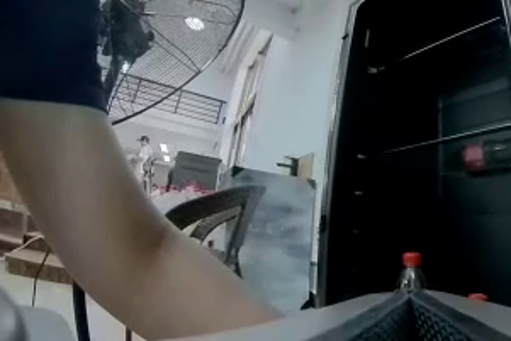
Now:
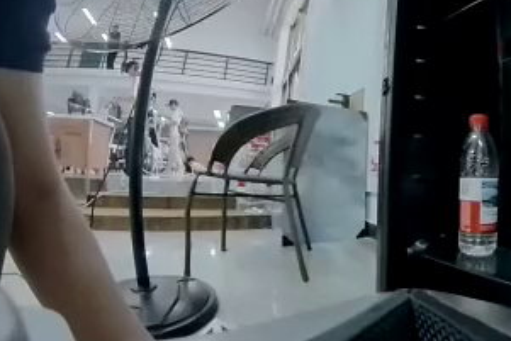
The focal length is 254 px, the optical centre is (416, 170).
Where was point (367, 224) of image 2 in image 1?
[312, 295]
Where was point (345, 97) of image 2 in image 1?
[294, 161]
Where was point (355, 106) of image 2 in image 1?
[304, 171]
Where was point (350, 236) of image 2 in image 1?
[294, 308]
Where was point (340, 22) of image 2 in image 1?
[296, 80]
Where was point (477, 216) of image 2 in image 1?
out of view
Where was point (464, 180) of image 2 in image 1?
hidden
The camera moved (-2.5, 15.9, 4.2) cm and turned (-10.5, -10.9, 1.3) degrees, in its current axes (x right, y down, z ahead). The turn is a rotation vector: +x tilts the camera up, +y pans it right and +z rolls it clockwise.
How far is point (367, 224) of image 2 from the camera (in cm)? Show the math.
Match in image 1: (312, 295)
Lens distortion: too large to triangulate
Depth ≈ 166.4 cm
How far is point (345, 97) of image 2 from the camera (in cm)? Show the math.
Match in image 1: (294, 161)
Lens distortion: too large to triangulate
Depth ≈ 183.6 cm
